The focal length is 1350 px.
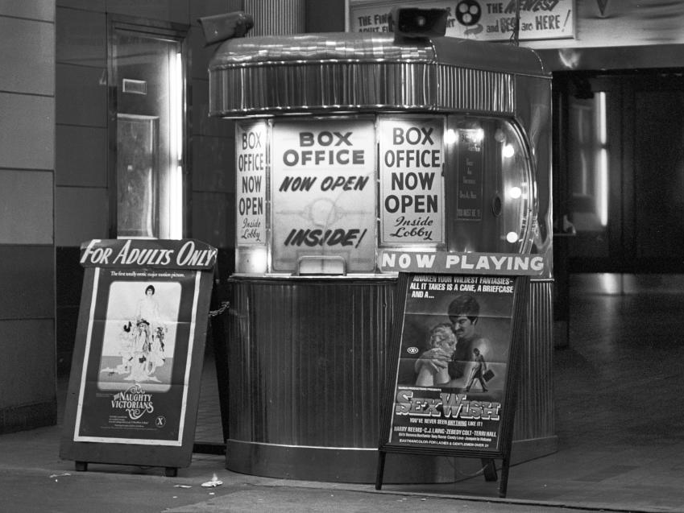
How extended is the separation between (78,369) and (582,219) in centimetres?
1824

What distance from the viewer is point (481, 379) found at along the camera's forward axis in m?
8.18

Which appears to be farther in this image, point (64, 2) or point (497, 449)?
point (64, 2)

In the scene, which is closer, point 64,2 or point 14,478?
point 14,478

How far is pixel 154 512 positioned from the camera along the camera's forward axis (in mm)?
7658

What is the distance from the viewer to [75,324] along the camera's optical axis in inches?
553

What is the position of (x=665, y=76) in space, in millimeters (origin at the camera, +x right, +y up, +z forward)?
(4661, 2604, 19450)

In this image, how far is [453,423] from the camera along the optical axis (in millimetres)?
8137

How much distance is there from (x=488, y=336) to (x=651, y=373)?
7.11 metres

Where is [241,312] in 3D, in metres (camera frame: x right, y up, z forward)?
(-0.67, -0.38, 8.95)

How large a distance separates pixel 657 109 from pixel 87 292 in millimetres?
18722

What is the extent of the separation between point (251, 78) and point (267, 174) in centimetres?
64

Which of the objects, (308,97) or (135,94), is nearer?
(308,97)

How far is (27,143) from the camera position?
10751 mm

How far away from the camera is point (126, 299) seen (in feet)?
29.7

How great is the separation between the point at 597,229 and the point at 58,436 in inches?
682

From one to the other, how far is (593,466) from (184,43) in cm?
833

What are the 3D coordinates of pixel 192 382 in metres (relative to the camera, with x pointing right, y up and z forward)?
(-0.98, -0.82, 8.82)

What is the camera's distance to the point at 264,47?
8.73 metres

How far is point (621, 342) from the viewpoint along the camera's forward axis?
18289 mm

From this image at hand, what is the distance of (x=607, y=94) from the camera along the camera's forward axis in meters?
25.9
